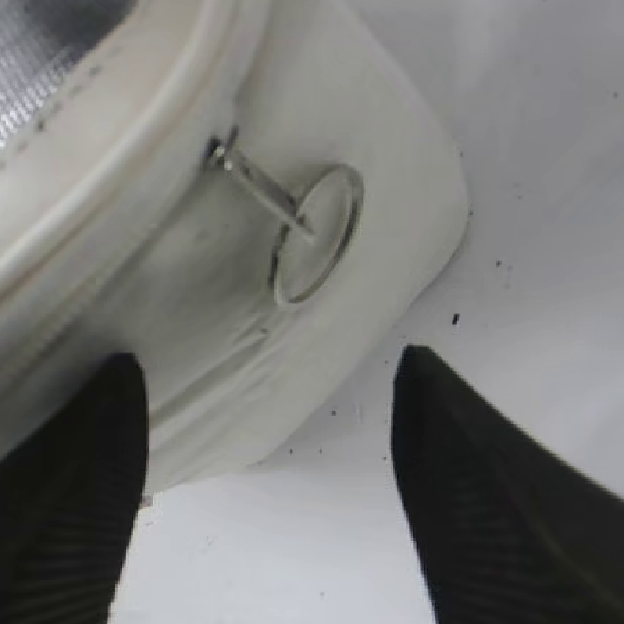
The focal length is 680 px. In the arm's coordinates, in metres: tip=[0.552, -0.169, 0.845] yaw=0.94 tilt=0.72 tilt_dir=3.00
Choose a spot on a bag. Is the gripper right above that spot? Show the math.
Bag: pixel (53, 203)
Going straight down, the gripper lands at: (367, 404)
Gap right in the image ≈ -0.010 m
Gap up in the image ≈ 0.026 m
Image right, in the arm's axes = (cos(yaw), sin(yaw)) = (cos(0.94), sin(0.94)) = (0.590, 0.808)
Image up, in the arm's axes = (-sin(yaw), cos(yaw)) = (-0.808, 0.590)
Move = gap right × image right + gap up × image up = -0.010 × (0.590, 0.808) + 0.026 × (-0.808, 0.590) = (-0.027, 0.007) m
Target = tip + move = (0.552, -0.169) + (-0.027, 0.007) = (0.525, -0.162) m
Length of the move = √((-0.027)² + 0.007²) = 0.028 m
Lined up (within 0.02 m)? 0.028 ≥ 0.02, so no
